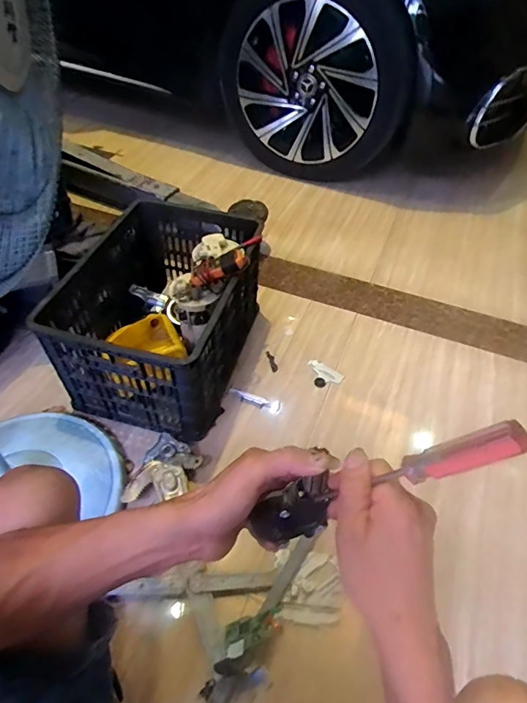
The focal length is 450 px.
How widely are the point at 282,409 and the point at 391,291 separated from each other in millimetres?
545

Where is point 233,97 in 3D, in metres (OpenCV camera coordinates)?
(-0.125, -1.067, 1.887)

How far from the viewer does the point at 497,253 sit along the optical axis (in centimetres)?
148.3

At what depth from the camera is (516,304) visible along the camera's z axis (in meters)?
1.310

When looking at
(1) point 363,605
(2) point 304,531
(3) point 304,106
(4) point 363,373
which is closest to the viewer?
(1) point 363,605

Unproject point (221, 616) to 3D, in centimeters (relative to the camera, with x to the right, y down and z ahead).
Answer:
(-7.1, 44.8, 76.1)

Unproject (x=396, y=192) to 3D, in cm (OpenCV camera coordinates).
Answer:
(51.4, -61.6, 173.5)

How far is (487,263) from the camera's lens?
57.09 inches

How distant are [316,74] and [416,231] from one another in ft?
2.078

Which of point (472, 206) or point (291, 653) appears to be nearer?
point (291, 653)

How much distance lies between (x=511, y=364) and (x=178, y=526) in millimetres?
1077

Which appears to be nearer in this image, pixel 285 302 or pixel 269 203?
pixel 285 302

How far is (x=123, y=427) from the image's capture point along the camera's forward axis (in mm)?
993

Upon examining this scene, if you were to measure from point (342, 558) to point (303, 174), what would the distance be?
167.3 centimetres

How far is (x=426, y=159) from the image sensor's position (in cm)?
166.0

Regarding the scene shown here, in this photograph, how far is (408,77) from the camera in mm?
1453

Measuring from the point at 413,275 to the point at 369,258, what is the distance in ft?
0.490

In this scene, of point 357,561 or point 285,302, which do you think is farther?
point 285,302

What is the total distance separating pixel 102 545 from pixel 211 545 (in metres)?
0.086

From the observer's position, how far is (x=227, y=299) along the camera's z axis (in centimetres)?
90.1

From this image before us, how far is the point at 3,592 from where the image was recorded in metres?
0.338

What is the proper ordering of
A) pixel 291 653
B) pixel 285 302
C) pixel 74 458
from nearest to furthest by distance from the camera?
pixel 291 653 < pixel 74 458 < pixel 285 302

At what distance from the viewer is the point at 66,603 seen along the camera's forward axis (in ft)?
1.155
